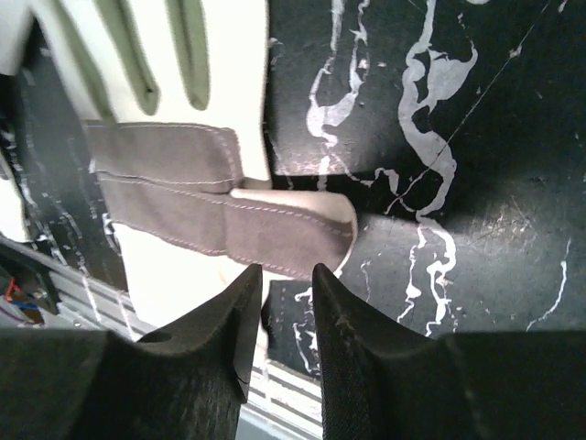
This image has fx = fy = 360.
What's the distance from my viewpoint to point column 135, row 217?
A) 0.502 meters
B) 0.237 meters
B) 0.237 meters
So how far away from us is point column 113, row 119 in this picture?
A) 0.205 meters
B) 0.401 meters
A) 0.205 meters
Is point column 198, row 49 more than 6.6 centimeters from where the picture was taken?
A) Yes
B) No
A) Yes
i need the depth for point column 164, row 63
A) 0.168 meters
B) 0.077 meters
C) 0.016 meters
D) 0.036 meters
A) 0.168 meters
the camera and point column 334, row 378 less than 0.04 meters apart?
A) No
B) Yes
A) No
